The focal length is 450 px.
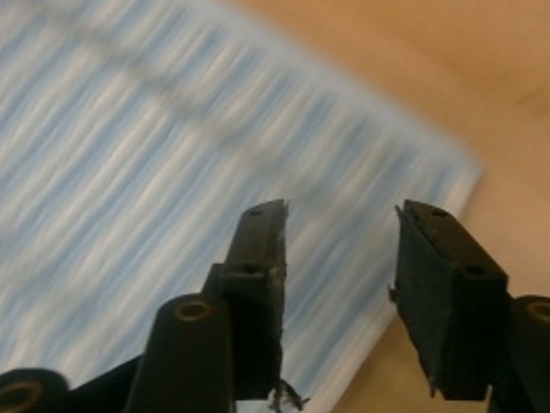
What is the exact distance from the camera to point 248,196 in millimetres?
174

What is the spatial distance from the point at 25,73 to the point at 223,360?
0.19m

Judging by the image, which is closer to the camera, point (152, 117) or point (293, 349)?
point (293, 349)

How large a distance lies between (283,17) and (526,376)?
171mm

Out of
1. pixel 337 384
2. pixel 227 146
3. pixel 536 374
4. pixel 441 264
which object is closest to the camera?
pixel 536 374

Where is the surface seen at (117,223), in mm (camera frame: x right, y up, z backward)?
(-60, -6, -177)

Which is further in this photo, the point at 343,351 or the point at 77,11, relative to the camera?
the point at 77,11

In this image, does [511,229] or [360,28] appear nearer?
[511,229]

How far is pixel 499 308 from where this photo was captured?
72 millimetres

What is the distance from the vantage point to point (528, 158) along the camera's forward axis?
6.60 inches

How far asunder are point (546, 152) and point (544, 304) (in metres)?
0.12

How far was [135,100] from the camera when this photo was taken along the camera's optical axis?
0.622ft

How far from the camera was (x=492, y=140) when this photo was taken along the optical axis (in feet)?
0.56

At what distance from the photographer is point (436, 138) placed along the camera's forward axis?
0.17 metres

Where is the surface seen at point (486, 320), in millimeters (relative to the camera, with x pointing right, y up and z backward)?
(35, -19, -73)

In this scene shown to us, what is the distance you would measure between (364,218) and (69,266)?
0.11 m

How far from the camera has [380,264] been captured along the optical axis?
0.536 feet

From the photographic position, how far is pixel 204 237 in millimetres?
172

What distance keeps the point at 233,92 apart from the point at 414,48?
76 millimetres

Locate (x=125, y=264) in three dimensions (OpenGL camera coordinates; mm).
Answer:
(-56, -22, -172)

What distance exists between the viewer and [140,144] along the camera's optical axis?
0.18m

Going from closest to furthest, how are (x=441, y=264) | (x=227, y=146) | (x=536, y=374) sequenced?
(x=536, y=374), (x=441, y=264), (x=227, y=146)

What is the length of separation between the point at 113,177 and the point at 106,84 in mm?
42
